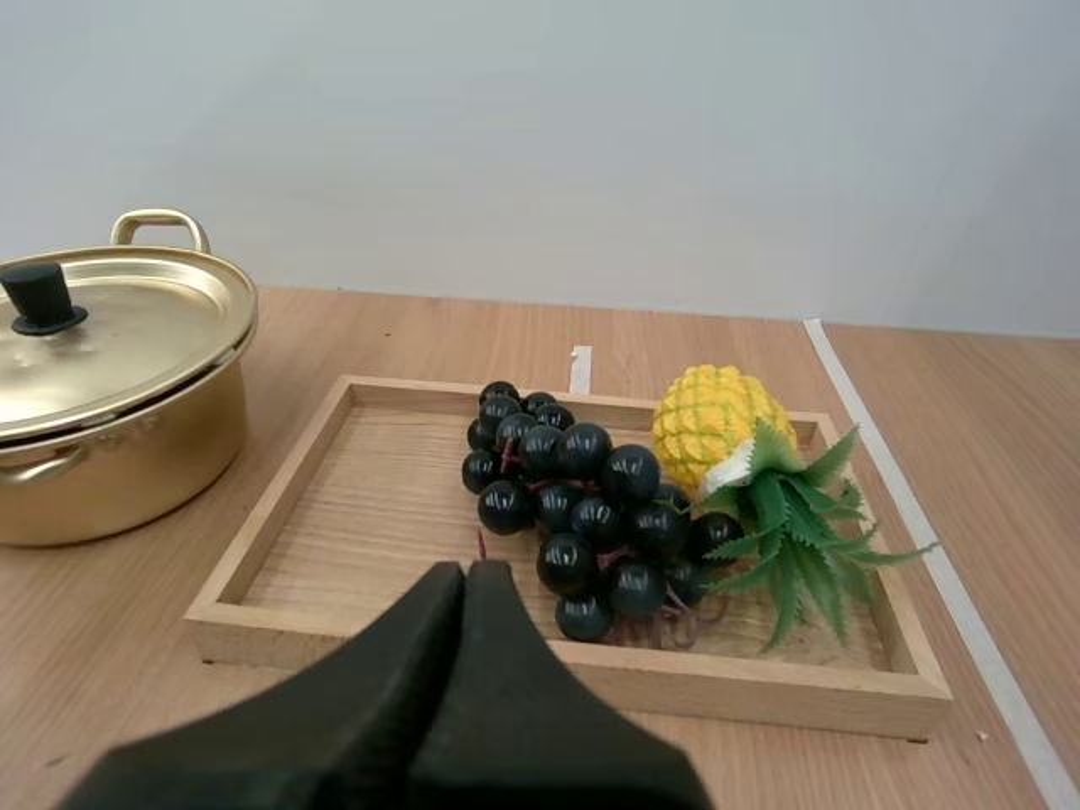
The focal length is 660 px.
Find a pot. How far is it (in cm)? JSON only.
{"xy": [125, 338], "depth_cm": 28.1}
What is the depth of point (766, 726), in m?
0.223
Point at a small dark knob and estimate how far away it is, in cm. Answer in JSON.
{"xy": [36, 287], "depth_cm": 27.0}
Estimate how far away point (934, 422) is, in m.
0.374
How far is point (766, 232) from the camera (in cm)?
43.6
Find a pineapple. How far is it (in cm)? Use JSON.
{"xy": [726, 437], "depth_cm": 26.5}
